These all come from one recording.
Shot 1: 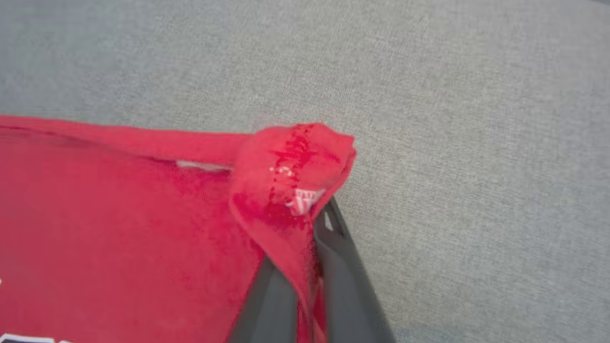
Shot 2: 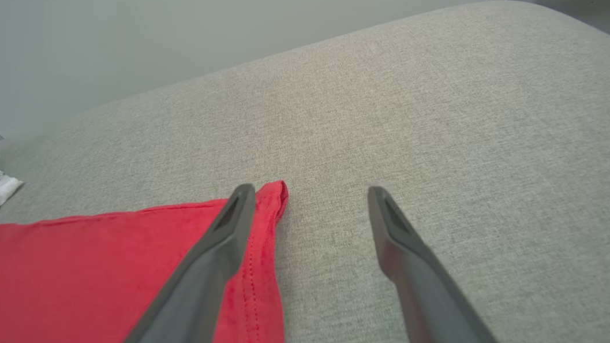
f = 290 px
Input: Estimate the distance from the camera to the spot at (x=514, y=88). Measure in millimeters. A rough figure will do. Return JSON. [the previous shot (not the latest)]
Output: {"result_mm": 197}
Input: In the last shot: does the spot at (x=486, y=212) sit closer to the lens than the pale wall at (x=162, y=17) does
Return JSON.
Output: {"result": true}
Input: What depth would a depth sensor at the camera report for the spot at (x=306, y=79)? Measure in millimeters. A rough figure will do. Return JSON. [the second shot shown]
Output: {"result_mm": 277}
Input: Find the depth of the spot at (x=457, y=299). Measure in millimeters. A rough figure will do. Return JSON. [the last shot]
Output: {"result_mm": 65}
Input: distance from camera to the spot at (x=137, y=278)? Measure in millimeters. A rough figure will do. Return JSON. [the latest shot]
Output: {"result_mm": 166}
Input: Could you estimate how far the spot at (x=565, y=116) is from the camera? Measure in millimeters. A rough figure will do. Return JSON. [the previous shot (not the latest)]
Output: {"result_mm": 189}
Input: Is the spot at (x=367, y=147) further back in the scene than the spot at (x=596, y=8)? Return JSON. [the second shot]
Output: {"result": false}
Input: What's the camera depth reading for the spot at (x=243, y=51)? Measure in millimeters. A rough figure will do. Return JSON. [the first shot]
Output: {"result_mm": 221}
